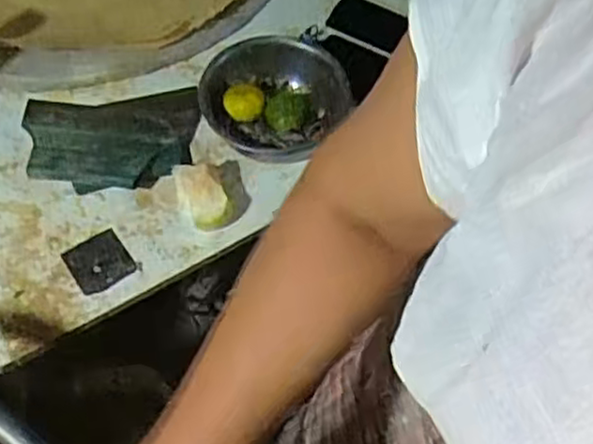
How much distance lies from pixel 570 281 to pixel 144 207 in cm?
60.8

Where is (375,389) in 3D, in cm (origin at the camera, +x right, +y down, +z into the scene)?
(6.3, 13.3, 58.6)

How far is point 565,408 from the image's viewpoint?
0.252 metres

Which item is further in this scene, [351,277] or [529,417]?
[351,277]

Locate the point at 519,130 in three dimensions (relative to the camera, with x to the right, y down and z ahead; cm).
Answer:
(7.4, -3.0, 24.2)

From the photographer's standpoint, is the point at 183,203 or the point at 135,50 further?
the point at 135,50

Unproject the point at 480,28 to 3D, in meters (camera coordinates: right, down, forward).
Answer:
(0.063, -0.066, 0.247)

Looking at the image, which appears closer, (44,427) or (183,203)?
(183,203)

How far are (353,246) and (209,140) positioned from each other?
1.553 ft

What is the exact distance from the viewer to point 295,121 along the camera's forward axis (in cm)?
83.5

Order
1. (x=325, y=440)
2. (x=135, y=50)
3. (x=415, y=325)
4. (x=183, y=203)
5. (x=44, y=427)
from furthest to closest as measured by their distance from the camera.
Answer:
(x=44, y=427) > (x=135, y=50) > (x=183, y=203) > (x=325, y=440) > (x=415, y=325)

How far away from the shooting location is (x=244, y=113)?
0.828m

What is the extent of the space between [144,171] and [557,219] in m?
0.606

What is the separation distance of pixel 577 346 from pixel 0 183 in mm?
711

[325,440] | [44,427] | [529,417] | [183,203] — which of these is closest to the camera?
[529,417]

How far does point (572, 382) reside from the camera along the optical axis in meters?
0.248

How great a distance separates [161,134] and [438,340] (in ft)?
1.827

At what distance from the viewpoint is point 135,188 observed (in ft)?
2.604

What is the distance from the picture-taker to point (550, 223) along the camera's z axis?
0.250 meters

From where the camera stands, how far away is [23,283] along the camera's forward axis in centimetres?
74.2

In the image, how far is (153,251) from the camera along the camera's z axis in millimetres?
766

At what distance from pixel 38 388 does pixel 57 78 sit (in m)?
0.506

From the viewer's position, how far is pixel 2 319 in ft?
2.352
